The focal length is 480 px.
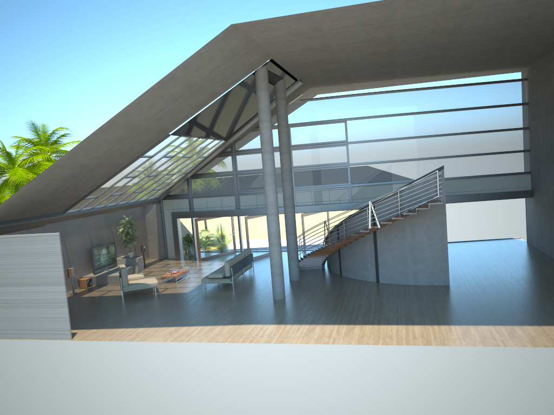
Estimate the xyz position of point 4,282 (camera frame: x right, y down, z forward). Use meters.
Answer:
(-7.15, 1.96, 12.56)

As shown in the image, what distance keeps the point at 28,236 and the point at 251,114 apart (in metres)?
9.04

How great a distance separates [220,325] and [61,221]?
7.52 meters

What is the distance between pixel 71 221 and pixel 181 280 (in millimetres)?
4738

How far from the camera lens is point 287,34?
37.7ft

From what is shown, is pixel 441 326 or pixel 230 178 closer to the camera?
pixel 441 326

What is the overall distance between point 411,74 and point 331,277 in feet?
27.6

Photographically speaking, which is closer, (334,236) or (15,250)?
(15,250)

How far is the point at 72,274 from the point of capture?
17.1 metres

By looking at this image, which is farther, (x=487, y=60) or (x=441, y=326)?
(x=487, y=60)

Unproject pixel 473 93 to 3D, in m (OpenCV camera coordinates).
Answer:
(7.88, -4.60, 19.28)

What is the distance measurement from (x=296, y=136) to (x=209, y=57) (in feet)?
30.4

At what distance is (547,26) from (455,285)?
7582 millimetres

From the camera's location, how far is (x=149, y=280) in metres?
16.6

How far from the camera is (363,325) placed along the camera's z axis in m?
11.6

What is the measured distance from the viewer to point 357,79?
18.6 meters

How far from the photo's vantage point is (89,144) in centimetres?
1196

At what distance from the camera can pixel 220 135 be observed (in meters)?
18.3

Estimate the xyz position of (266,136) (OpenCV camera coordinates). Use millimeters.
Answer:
(-310, -2087, 14077)

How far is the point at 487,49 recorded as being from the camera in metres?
15.1

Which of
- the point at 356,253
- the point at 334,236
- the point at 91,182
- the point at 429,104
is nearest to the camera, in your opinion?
the point at 91,182

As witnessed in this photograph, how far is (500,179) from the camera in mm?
19459

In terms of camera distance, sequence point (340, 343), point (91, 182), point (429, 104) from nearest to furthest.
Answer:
point (340, 343) → point (91, 182) → point (429, 104)
